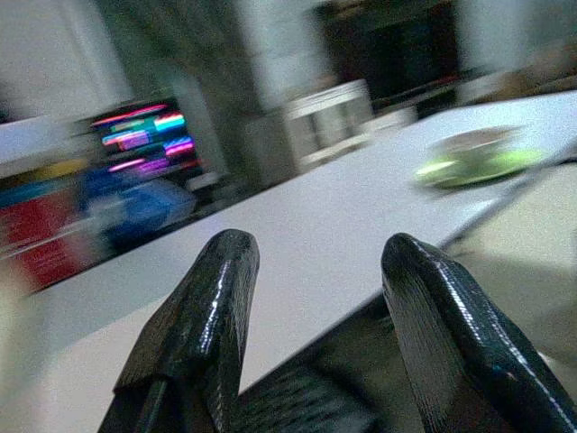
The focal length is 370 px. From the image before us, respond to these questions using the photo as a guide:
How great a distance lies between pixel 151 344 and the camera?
6.2 centimetres

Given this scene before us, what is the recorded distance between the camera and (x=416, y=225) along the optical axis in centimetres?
54.8

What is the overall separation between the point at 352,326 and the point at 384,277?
0.985ft

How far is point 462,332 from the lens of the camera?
61mm

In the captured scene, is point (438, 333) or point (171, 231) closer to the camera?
point (438, 333)

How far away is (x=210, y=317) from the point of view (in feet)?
0.210

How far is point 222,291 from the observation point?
2.74 inches

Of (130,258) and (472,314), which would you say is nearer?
(472,314)

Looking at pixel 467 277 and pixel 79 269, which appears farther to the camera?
pixel 79 269

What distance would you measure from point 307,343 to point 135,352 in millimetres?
332

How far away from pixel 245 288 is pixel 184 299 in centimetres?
2.0

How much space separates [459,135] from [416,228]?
330 millimetres

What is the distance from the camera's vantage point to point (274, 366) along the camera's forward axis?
355 mm

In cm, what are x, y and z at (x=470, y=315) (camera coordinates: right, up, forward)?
(3.0, -1.7, 6.3)

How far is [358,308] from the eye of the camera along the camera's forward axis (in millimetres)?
405

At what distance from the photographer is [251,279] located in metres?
0.096

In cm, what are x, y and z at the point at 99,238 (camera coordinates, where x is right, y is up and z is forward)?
(-46.1, -5.6, 88.3)
